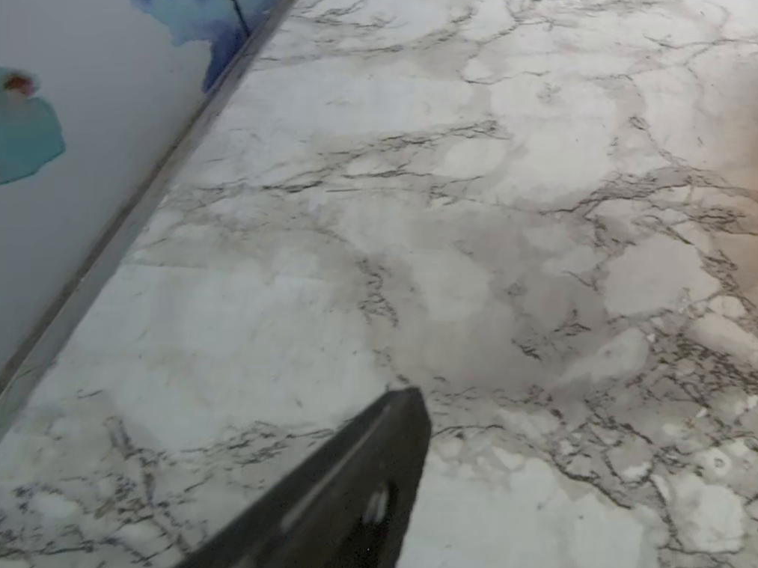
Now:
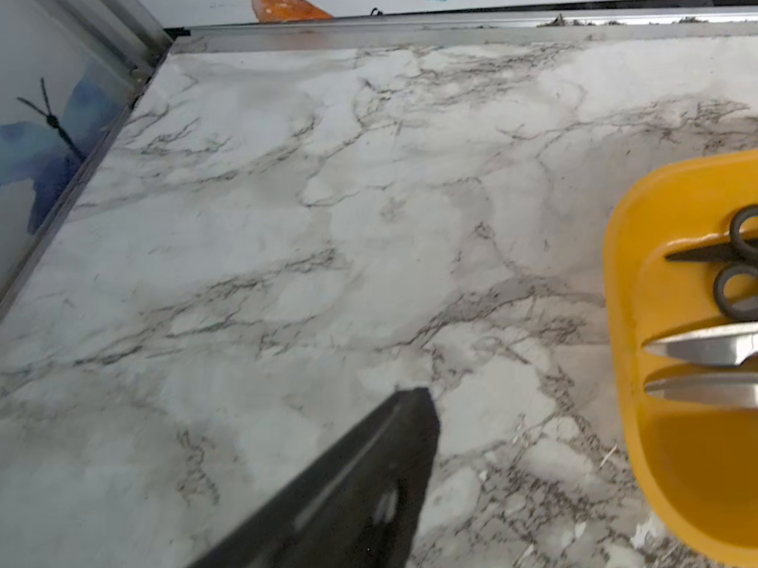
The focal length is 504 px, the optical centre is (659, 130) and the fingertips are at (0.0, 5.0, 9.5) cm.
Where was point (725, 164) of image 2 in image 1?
out of view
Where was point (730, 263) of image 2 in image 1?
out of view
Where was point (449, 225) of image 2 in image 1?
[604, 113]
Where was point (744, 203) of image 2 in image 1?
out of view
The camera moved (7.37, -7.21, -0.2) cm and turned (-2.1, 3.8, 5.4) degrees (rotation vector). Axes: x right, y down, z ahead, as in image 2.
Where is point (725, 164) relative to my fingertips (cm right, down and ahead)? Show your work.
Same point in image 1: out of view, so can't triangulate
Depth by eye ~ 27.9 cm
Right of the camera ~ 3.6 cm
Down from the camera ~ 1.7 cm
Offset = (right, down, depth) - fingertips = (3.6, 1.7, 27.9) - (0.0, 5.0, 9.5) = (3.6, -3.3, 18.4) cm
Between the fingers? no
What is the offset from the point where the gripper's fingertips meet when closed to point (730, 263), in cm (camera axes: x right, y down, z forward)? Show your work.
Same point in image 1: out of view, so can't triangulate
Depth by eye ~ 30.1 cm
Right of the camera ~ 4.2 cm
Down from the camera ~ 7.4 cm
Offset = (right, down, depth) - fingertips = (4.2, 7.4, 30.1) - (0.0, 5.0, 9.5) = (4.2, 2.4, 20.6) cm
Between the fingers? no
